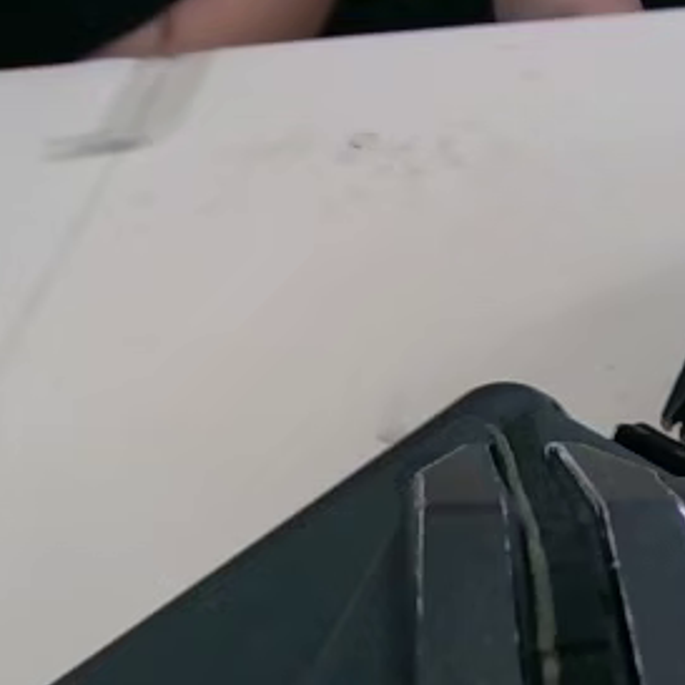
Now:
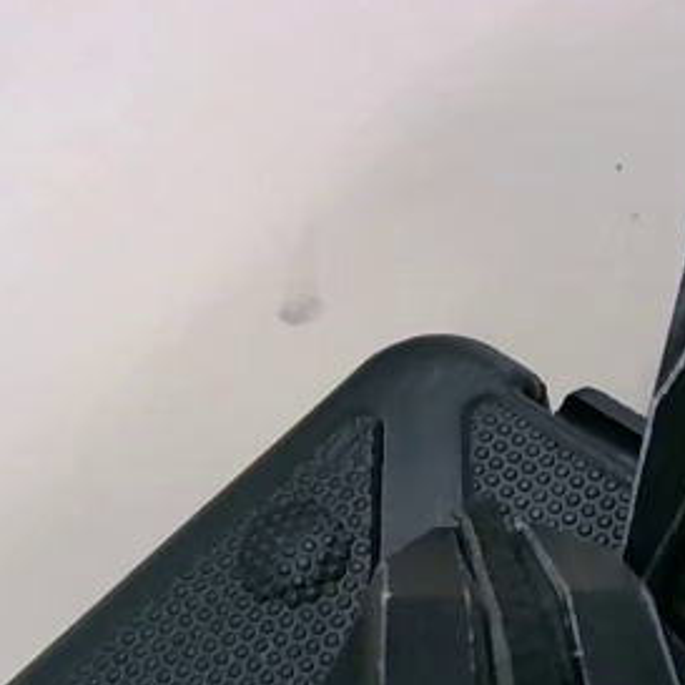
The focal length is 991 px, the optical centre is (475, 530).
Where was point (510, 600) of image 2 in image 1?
on the gripper
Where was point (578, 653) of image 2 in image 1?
on the gripper
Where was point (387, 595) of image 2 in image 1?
on the gripper
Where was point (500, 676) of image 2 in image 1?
on the gripper
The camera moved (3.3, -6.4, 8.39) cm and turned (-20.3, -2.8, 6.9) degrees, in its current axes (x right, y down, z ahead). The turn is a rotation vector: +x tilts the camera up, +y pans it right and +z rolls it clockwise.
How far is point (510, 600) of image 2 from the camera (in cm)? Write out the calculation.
Match in image 1: it moves with the camera, so can't triangulate
Estimated depth ~ 7.2 cm
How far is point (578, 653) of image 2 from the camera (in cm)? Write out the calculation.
Match in image 1: it moves with the camera, so can't triangulate
Estimated depth ~ 6.7 cm
